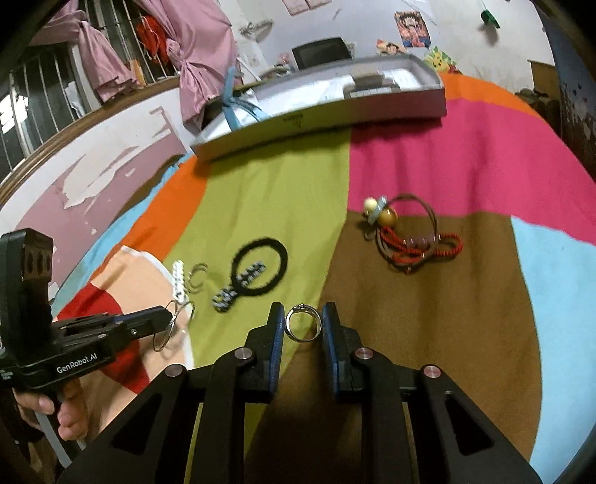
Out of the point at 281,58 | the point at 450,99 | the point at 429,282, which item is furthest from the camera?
the point at 281,58

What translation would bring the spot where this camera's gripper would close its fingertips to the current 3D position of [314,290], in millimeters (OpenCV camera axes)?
(10, -9, 29)

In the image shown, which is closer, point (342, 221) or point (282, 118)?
point (342, 221)

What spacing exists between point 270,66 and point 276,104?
2.07 metres

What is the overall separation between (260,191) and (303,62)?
6.176 ft

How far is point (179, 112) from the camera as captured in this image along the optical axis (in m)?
1.02

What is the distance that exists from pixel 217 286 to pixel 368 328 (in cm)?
13.3

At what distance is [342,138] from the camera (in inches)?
8.47

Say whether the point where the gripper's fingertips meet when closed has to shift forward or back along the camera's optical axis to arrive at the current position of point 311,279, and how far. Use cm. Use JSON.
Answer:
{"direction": "forward", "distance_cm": 3.7}

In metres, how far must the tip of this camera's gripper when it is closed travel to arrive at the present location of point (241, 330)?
0.05

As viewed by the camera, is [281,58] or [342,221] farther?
[281,58]

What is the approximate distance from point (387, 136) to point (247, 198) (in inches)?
6.22

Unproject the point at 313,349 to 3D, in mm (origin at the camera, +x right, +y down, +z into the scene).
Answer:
(8, 58, 127)

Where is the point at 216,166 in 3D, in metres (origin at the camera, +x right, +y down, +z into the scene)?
(-0.122, -0.124, 0.304)

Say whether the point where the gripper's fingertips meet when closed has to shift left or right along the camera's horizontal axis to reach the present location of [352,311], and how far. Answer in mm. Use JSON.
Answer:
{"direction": "right", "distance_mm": 32}

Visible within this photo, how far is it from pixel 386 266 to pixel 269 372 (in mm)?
110

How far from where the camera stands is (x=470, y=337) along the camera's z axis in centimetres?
8.8

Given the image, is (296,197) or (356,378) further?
(296,197)

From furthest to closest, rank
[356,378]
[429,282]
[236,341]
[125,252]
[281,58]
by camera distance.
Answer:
[281,58], [125,252], [236,341], [429,282], [356,378]

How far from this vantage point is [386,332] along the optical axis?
116 mm

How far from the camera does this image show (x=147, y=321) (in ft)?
0.45

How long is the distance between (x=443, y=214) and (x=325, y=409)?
0.15 m

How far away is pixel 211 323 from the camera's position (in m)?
0.17

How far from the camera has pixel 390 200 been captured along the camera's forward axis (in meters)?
0.17

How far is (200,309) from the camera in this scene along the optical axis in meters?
0.18

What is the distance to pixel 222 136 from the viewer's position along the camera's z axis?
0.840 feet

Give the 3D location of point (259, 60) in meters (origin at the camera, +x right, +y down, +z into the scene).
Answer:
(-0.375, -1.800, 1.571)
